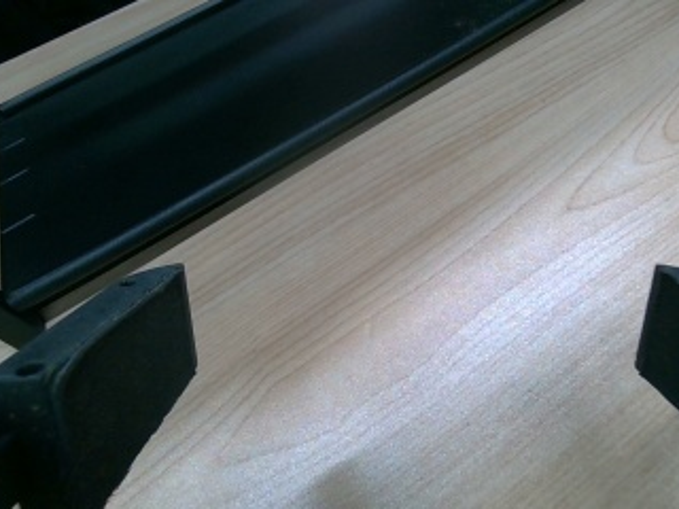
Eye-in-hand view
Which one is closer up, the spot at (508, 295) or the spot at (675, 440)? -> the spot at (675, 440)
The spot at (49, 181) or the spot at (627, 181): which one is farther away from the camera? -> the spot at (49, 181)
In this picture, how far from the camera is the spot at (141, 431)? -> 3.1 in
